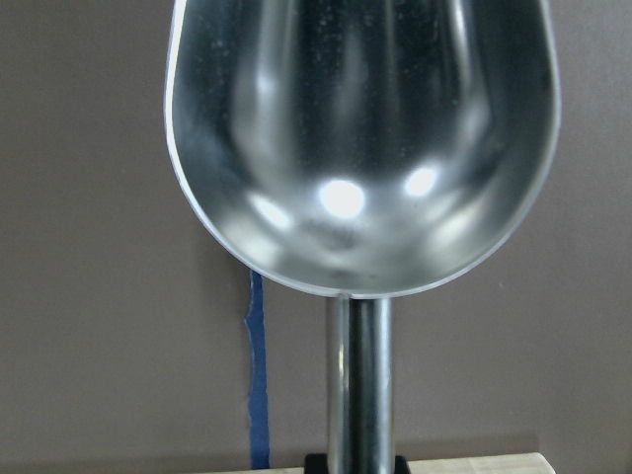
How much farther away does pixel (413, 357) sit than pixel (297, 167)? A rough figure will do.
approx. 9 centimeters

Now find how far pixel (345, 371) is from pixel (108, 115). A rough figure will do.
approx. 16 centimeters

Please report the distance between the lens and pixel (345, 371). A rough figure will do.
approx. 11 centimeters

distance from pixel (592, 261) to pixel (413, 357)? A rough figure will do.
approx. 10 centimeters

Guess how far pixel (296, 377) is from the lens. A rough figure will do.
approx. 23 centimeters

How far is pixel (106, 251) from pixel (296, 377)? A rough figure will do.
approx. 11 centimeters

